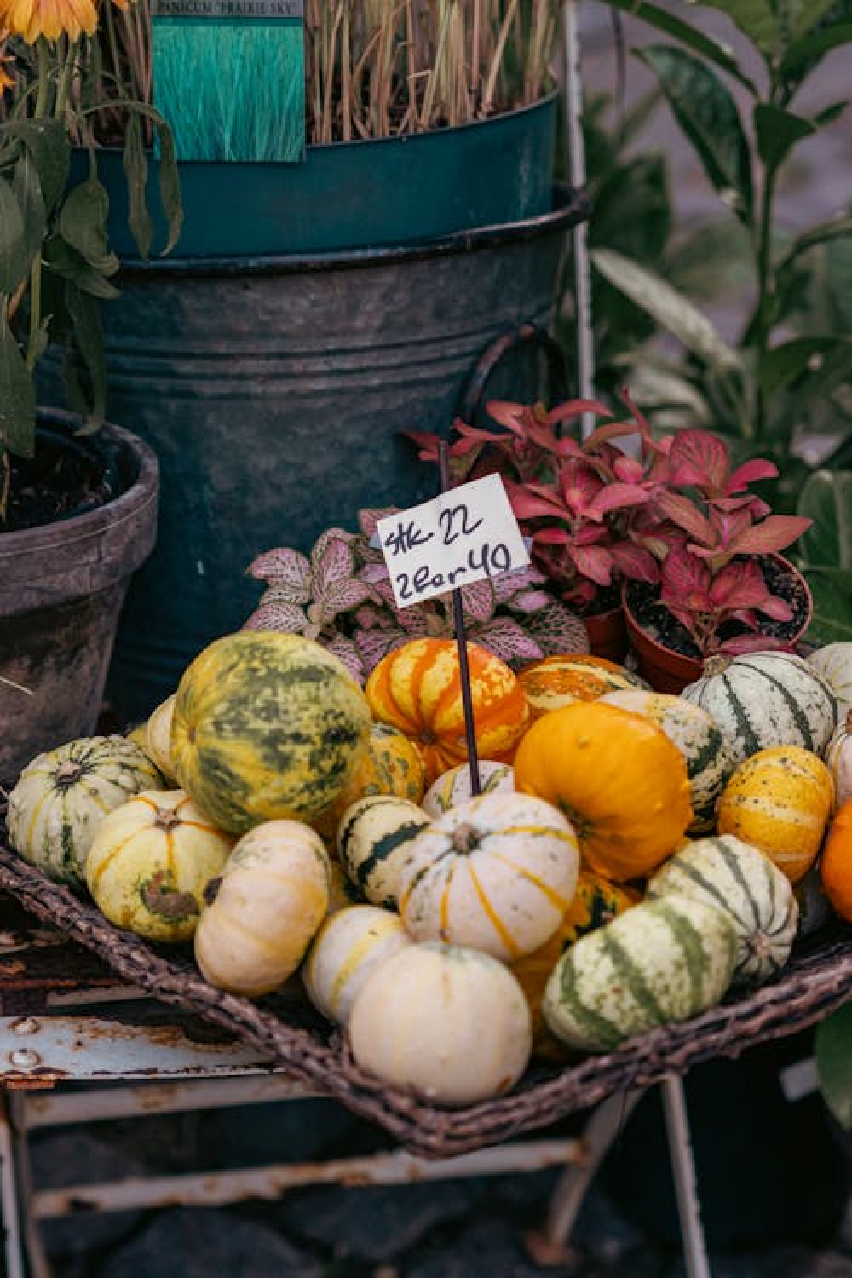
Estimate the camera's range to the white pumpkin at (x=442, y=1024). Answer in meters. about 1.02 meters
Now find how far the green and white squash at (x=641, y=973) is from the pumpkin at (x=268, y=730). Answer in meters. about 0.21 meters
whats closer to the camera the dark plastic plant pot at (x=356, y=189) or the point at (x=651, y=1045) the point at (x=651, y=1045)
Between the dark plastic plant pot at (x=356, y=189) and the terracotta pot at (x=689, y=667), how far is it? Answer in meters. about 0.35 meters
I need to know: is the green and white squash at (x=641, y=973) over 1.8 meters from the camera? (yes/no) no
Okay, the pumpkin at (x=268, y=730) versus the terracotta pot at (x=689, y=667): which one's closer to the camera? the pumpkin
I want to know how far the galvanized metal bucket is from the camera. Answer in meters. about 1.40 meters
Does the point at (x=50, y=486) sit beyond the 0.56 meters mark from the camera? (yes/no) yes
